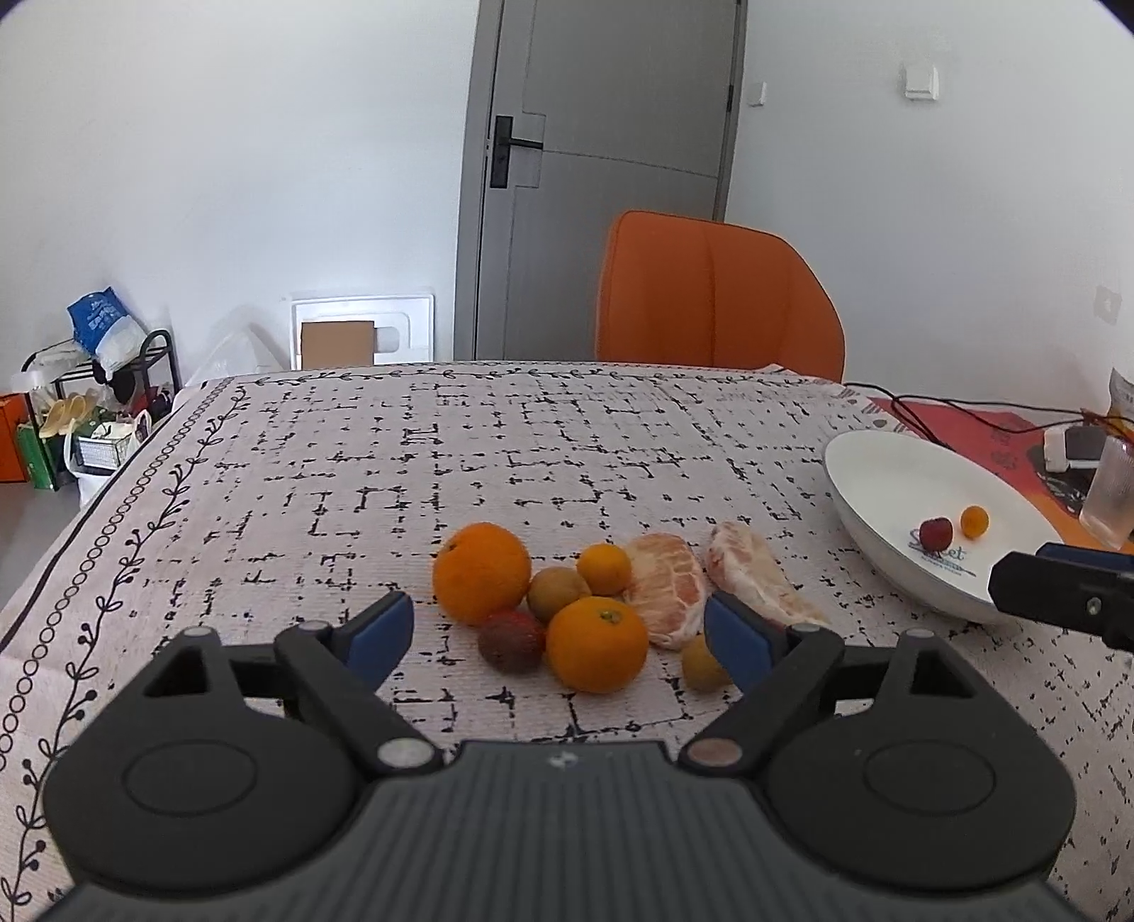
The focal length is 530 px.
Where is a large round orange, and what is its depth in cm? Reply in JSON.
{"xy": [482, 571], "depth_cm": 20.3}
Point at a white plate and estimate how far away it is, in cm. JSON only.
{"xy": [891, 481], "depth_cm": 33.5}
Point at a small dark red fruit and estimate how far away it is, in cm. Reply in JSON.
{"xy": [509, 642], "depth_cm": 19.0}
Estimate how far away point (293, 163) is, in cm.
124.2
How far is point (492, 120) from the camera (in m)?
1.314
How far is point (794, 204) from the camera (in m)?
1.247
